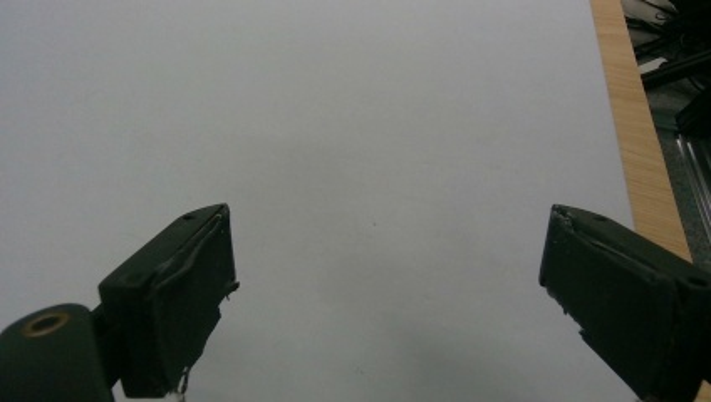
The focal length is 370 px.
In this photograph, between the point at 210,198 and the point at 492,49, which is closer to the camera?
the point at 210,198

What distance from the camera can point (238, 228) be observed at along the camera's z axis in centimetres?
15.7

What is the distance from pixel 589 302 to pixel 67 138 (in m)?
0.225

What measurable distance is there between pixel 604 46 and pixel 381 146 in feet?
0.706

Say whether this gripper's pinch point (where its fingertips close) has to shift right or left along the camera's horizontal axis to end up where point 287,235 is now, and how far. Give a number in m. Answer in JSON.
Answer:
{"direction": "left", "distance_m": 0.038}

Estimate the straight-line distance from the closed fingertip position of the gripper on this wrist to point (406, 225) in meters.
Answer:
0.052

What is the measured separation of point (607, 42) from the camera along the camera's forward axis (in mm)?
277

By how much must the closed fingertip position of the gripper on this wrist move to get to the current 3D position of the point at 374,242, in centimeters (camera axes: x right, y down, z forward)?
(0.0, 1.1, 4.5)

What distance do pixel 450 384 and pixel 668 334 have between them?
0.270 feet

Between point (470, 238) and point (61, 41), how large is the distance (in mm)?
265

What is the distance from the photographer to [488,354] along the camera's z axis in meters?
0.134

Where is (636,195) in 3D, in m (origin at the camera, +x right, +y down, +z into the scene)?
(0.152, -0.003, 0.195)

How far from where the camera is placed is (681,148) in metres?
1.133

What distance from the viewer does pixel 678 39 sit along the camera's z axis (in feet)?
4.445

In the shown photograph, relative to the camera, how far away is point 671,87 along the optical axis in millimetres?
1294

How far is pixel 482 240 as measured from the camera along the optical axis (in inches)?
6.32

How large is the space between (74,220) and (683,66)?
155.7 centimetres

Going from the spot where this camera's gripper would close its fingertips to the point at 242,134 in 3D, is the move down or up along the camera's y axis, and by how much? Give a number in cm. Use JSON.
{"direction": "up", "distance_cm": 4.0}

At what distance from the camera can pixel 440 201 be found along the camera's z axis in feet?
0.560

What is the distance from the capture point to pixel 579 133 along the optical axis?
0.202 meters

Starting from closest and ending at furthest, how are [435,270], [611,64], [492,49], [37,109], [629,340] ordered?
[629,340] → [435,270] → [37,109] → [492,49] → [611,64]

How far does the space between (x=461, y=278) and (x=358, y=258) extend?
0.143 ft

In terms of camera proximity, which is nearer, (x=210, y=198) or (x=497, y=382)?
(x=497, y=382)

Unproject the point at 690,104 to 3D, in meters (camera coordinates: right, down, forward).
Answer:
(1.063, -0.305, 1.149)

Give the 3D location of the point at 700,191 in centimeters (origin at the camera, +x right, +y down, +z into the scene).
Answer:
(98.7, -2.5, 103.5)

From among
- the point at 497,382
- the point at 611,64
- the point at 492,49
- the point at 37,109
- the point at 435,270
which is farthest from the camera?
the point at 611,64

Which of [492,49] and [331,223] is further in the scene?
[492,49]
